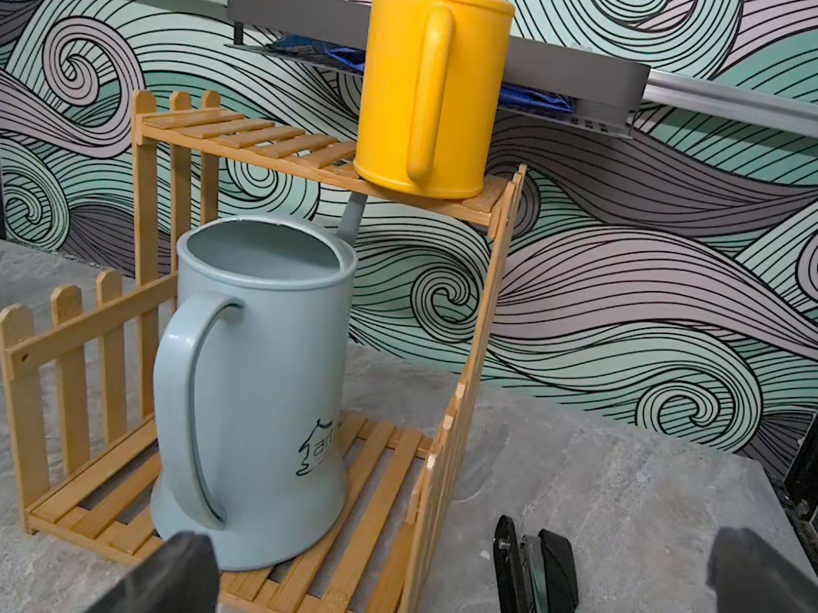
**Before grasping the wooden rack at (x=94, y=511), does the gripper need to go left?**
Yes

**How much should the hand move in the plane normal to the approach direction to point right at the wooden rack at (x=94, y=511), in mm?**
269mm left, then 238mm down

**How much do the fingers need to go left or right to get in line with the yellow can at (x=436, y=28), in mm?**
12mm left

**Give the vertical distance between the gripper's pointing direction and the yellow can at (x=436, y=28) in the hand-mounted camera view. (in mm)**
67mm up

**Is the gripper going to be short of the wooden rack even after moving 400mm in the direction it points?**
No

